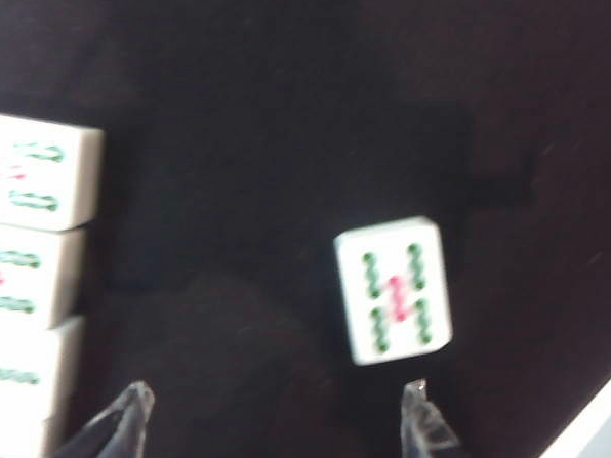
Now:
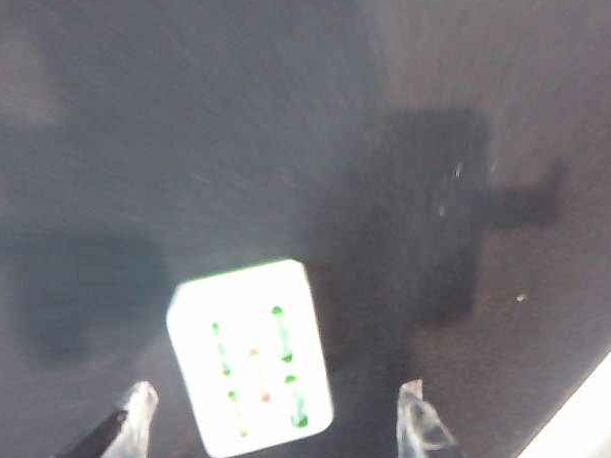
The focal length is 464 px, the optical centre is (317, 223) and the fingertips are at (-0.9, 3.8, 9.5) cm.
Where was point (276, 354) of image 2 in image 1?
[411, 283]
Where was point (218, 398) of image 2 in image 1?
[366, 315]
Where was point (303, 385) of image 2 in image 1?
[430, 309]
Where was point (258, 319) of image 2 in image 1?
[400, 255]
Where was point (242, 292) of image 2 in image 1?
[388, 235]
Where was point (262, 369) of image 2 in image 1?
[399, 294]
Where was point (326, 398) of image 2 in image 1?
[446, 321]
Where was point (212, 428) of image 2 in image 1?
[361, 339]
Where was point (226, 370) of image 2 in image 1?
[373, 293]
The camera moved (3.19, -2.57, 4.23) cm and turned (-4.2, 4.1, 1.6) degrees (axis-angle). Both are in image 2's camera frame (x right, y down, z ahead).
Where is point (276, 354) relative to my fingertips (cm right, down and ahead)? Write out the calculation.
Match in image 1: (411, 283)
Lens distortion: small
With the camera's turn undone = (411, 283) rotated by (4.2, -4.1, -1.6) degrees = (377, 246)
Parallax in y = 246 - 354 = -108 px
Pixels from centre = 246 - 223 = 23 px
Depth = (focal length * move down - pixels from centre * move ahead) / parallax = (464 * (-2.57) - 23 * 4.23) / (-108) = (-1192.48 - 97.29) / (-108) = -1289.77 / (-108) = 11.9 cm
Right of the camera = (x - centre x) * depth / focal length = (276 - 317) * 11.9 / 464 = -1.1 cm
Down from the camera = (y - centre y) * depth / focal length = (354 - 223) * 11.9 / 464 = 3.4 cm
From the fingertips = (right, down, depth) - fingertips = (-1.1, 3.4, 11.9) - (-0.9, 3.8, 9.5) = (-0.2, -0.4, 2.4) cm
Would the fingertips close on that exact spot? no
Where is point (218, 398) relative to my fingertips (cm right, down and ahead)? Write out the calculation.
Match in image 1: (366, 315)
Lens distortion: small
With the camera's turn undone = (366, 315) rotated by (4.2, -4.1, -1.6) degrees = (334, 279)
Parallax in y = 279 - 398 = -119 px
Pixels from centre = 279 - 223 = 56 px
Depth = (focal length * move down - pixels from centre * move ahead) / parallax = (464 * (-2.57) - 56 * 4.23) / (-119) = (-1192.48 - 236.88) / (-119) = -1429.36 / (-119) = 12.0 cm
Right of the camera = (x - centre x) * depth / focal length = (218 - 317) * 12.0 / 464 = -2.6 cm
Down from the camera = (y - centre y) * depth / focal length = (398 - 223) * 12.0 / 464 = 4.5 cm
From the fingertips = (right, down, depth) - fingertips = (-2.6, 4.5, 12.0) - (-0.9, 3.8, 9.5) = (-1.7, 0.7, 2.5) cm
Would the fingertips close on that exact spot? no
